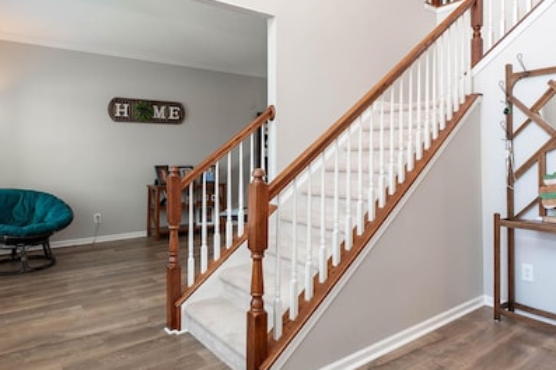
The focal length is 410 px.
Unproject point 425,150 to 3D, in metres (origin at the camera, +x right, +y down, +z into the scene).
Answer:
(1.03, -0.24, 2.79)

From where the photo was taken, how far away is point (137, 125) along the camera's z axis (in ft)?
19.9

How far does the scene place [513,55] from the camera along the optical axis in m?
2.96

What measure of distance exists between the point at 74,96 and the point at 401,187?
15.4ft

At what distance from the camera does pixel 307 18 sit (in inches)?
132

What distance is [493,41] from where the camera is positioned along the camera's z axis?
364 centimetres

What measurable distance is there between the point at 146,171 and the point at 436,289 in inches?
180

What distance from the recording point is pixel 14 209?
494 centimetres

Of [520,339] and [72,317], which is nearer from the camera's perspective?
[520,339]

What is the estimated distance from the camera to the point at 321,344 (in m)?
2.24

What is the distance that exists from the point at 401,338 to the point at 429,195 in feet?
3.06

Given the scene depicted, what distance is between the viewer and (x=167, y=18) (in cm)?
439

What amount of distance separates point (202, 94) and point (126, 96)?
118 cm

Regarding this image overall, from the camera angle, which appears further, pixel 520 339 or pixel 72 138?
pixel 72 138

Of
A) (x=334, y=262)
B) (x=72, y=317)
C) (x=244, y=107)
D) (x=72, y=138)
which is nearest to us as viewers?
(x=334, y=262)

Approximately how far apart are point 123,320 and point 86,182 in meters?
3.10

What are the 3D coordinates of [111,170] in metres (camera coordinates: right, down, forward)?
(-2.30, -0.23, 5.89)

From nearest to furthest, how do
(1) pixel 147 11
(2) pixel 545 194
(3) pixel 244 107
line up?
(2) pixel 545 194, (1) pixel 147 11, (3) pixel 244 107

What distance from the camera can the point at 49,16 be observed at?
174 inches

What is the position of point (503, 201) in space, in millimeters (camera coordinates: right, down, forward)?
(1755, 120, 3099)

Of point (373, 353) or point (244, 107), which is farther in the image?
point (244, 107)

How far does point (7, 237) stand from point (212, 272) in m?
2.44

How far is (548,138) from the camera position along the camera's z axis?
2771mm
